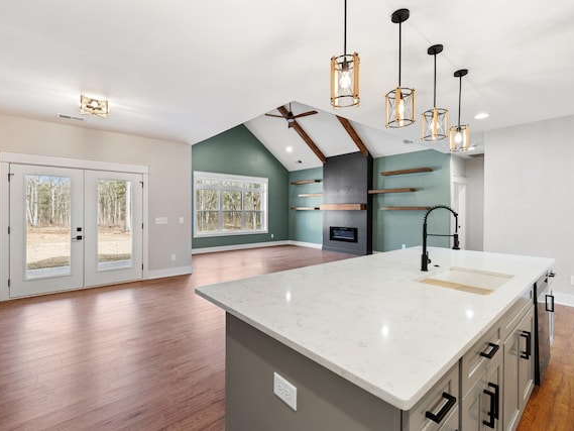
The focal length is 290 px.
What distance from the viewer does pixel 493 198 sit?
4.75 meters

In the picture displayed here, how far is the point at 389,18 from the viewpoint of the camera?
6.76 ft

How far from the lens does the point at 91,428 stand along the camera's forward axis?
1.74 m

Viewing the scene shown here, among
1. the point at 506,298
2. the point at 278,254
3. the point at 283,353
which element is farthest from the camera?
the point at 278,254

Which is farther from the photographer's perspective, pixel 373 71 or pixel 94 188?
pixel 94 188

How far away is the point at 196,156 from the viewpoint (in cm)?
822

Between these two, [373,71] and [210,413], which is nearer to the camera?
[210,413]

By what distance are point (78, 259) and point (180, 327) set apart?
2.61m

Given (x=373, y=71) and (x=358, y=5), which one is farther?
(x=373, y=71)

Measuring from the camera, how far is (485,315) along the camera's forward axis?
121cm

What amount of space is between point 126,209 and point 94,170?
0.82m

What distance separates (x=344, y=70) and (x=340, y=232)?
7455 mm

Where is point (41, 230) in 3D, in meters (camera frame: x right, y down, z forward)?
(-3.71, 0.23, 4.31)

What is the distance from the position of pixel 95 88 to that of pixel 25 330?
274cm

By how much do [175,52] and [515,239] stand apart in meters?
5.26

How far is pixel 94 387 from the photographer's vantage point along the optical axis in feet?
7.00

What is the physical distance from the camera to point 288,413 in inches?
43.5

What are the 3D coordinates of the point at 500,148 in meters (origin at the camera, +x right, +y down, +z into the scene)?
(3.40, -1.06, 4.70)

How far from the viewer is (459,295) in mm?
1487

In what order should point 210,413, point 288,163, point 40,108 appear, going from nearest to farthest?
point 210,413, point 40,108, point 288,163

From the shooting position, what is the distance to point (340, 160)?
8.76m

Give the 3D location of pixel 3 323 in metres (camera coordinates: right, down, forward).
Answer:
(-3.24, 1.23, 3.24)

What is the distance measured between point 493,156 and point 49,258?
7.18 meters
